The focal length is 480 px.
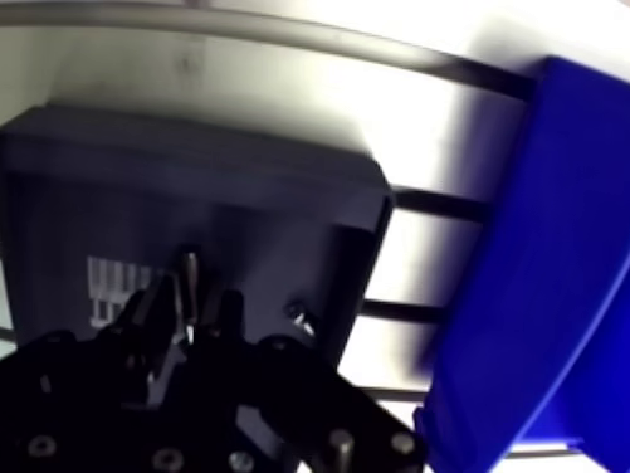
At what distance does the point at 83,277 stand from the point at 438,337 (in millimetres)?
151

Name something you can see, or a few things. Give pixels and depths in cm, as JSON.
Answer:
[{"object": "blue bin", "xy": [600, 252], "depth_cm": 11.0}]

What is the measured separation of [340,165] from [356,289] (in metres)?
0.040

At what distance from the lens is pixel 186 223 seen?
0.544ft

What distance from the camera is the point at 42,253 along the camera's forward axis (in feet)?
0.535

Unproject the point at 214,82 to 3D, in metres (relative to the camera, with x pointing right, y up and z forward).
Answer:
(-0.032, 0.050, 0.149)

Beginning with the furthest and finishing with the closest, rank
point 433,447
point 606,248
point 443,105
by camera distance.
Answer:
1. point 433,447
2. point 443,105
3. point 606,248

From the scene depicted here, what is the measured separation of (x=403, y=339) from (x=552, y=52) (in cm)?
13.3

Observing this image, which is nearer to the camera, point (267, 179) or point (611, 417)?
point (267, 179)

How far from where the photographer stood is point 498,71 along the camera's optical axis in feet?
0.517

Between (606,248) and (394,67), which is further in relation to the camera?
(394,67)

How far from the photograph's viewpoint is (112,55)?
0.465 feet

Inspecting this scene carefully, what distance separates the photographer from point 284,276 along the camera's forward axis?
0.584 ft

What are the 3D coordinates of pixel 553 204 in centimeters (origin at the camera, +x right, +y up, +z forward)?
(7.4, 1.0, 13.6)

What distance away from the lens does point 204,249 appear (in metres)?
0.171

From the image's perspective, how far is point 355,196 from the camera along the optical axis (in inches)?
5.47

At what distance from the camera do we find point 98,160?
0.128 meters

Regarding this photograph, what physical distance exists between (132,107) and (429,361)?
16.5 centimetres
